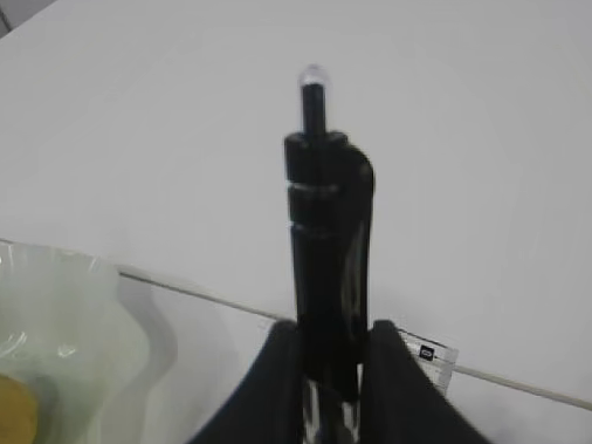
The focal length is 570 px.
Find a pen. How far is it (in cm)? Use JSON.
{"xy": [328, 227], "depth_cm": 10.1}
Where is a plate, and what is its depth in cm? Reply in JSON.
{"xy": [69, 309], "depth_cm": 37.7}
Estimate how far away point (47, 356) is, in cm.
38.3
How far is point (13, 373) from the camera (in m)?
0.38
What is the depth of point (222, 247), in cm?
43.8
